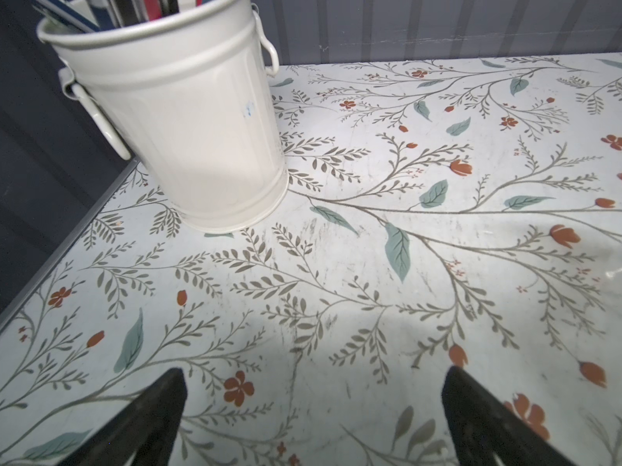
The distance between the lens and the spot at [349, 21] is 329 millimeters.
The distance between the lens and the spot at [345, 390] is 122 millimeters.
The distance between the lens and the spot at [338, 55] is 359 millimeters.
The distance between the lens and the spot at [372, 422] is 115 millimeters.
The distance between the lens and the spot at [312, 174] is 210 millimeters.
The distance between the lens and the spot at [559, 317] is 130 millimeters.
